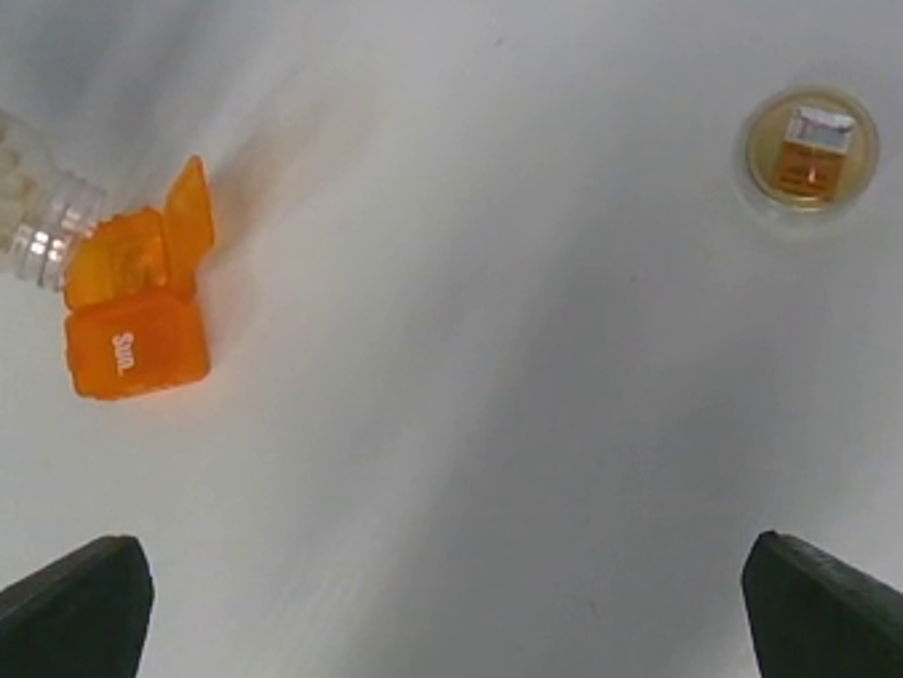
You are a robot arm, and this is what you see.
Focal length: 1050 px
**how far to the cap located at <808, 150> from the fingertips**
It's 212 millimetres.

